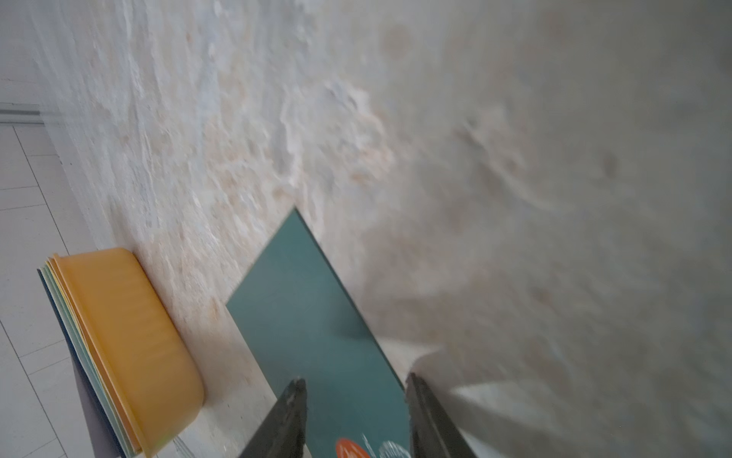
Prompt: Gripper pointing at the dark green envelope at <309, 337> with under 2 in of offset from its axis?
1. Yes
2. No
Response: 1

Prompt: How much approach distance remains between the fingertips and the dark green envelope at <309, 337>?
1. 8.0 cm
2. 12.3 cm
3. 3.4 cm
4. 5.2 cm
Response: 3

